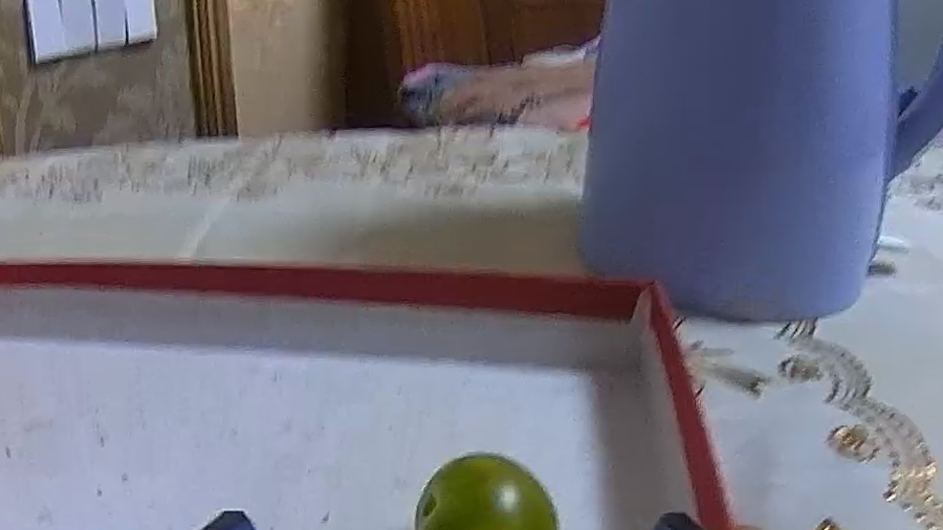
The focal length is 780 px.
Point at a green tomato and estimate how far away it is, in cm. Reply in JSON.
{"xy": [484, 528], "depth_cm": 16.9}
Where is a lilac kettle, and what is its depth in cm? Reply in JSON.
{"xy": [751, 135], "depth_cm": 29.3}
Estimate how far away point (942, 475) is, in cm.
21.9
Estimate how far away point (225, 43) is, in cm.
98.6
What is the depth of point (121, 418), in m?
0.248
